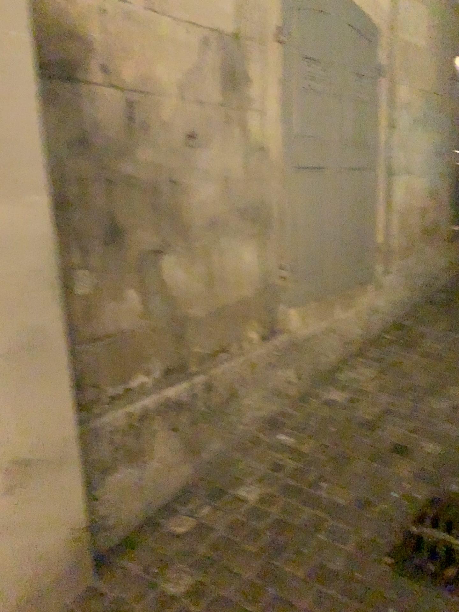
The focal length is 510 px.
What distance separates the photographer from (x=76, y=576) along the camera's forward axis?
1854 mm

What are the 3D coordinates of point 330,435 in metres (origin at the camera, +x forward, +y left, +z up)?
(2.58, -0.52, -0.69)

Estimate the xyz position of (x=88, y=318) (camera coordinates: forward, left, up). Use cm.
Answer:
(190, 52, -7)

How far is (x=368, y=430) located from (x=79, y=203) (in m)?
1.79

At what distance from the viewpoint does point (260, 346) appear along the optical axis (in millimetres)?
2801

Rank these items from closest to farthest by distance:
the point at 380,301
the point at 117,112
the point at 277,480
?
the point at 117,112 → the point at 277,480 → the point at 380,301

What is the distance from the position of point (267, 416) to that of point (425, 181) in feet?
9.49

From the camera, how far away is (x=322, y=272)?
3281 mm

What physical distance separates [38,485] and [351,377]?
2005 mm

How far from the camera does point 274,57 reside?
2.62 m

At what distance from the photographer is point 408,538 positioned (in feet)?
6.33

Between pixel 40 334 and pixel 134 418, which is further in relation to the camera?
pixel 134 418

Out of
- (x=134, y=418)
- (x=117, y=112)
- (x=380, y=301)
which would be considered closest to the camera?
(x=117, y=112)

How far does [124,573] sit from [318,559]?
71 centimetres

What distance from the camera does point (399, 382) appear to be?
10.0 feet

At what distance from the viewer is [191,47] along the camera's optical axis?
2158 mm

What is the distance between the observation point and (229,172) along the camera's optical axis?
246 centimetres

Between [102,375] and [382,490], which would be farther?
[382,490]

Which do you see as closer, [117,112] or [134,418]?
[117,112]

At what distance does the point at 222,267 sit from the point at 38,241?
105 centimetres

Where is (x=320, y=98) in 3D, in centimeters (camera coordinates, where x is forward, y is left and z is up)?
(304, -55, 120)

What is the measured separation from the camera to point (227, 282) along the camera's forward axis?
8.30ft

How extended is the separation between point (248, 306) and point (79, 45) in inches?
57.0
